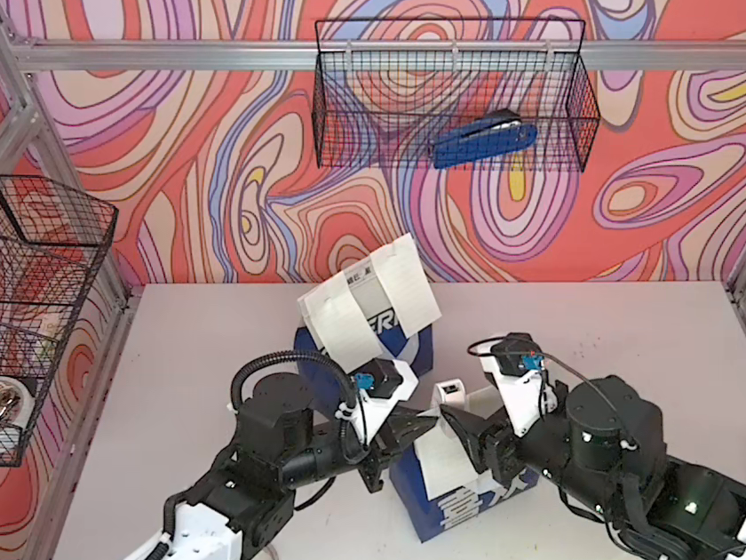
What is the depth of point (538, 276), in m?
1.25
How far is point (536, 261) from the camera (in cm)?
122.0
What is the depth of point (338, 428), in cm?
65.5
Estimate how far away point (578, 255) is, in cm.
122.1
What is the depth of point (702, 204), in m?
1.13
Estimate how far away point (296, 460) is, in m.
0.65
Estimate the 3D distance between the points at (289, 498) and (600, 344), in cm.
72.1
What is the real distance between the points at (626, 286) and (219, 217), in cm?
76.7
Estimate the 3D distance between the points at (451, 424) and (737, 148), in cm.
75.7
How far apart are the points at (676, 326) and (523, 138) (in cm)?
52.2
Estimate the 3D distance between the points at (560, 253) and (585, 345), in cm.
18.6
